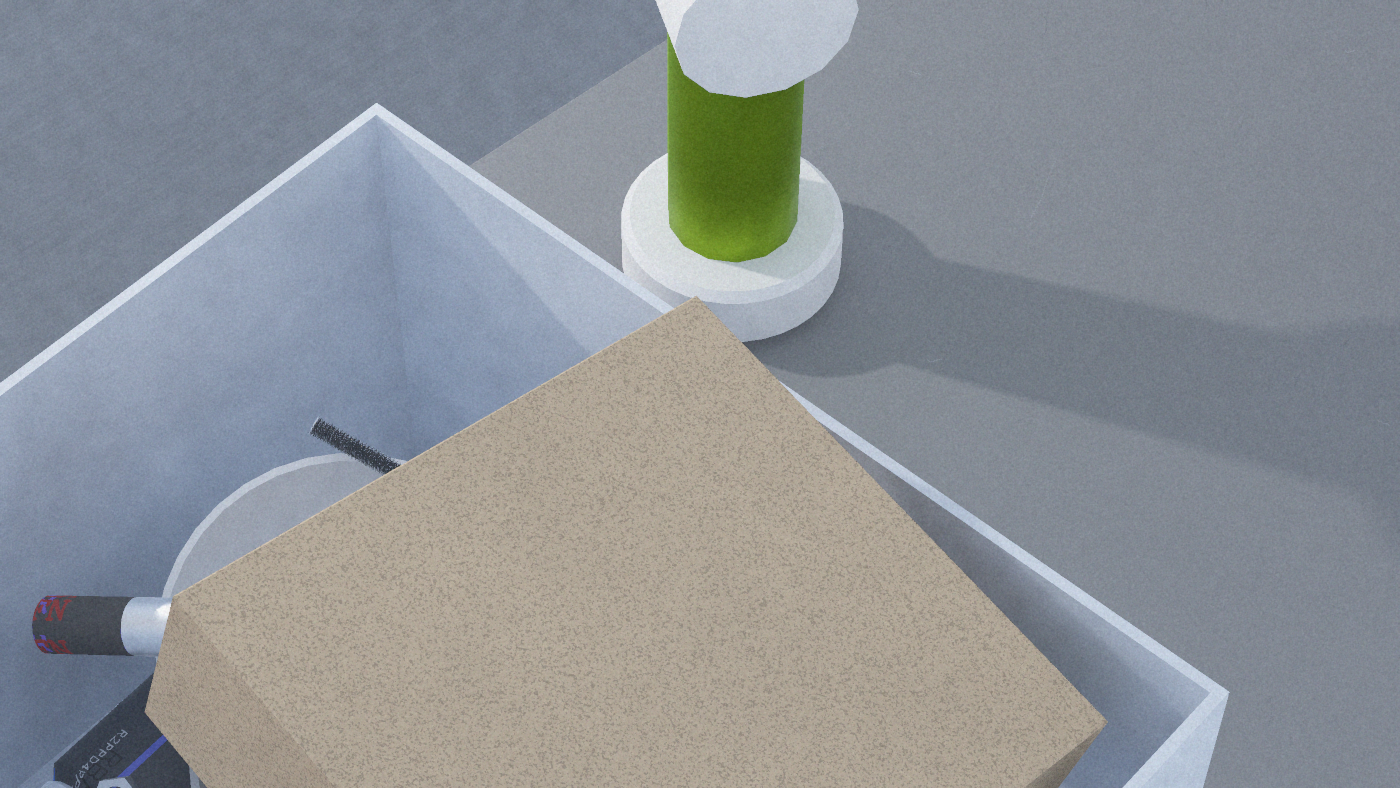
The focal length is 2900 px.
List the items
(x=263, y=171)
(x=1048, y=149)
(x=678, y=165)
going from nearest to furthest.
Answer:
1. (x=678, y=165)
2. (x=1048, y=149)
3. (x=263, y=171)

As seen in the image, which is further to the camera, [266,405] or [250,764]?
[266,405]

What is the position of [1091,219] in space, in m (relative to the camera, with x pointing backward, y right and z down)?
(-1.375, 0.186, -0.083)

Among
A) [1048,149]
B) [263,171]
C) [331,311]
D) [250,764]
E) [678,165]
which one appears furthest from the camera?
[263,171]

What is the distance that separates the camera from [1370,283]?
4.434 feet

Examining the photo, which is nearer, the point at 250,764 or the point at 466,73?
the point at 250,764

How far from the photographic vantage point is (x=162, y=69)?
1.699 m

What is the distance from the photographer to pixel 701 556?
0.938 meters

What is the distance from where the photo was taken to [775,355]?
1322 millimetres

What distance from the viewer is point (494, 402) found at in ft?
3.912

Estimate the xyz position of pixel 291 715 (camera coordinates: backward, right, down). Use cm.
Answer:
(-86.2, -12.2, 9.6)

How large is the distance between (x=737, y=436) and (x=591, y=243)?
0.406 metres

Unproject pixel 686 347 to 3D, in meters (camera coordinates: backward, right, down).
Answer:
(-0.988, -0.005, -0.016)

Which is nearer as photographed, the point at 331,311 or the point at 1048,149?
the point at 331,311

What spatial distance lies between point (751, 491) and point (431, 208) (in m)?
0.232

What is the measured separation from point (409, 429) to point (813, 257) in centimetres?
20.0

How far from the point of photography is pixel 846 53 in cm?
144.3

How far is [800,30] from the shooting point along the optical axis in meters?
1.187

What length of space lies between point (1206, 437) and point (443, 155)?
1.293 ft

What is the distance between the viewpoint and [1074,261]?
53.49 inches

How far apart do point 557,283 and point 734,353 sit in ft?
0.402

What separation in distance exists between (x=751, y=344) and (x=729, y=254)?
1.80 inches

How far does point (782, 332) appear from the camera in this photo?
1.325 metres
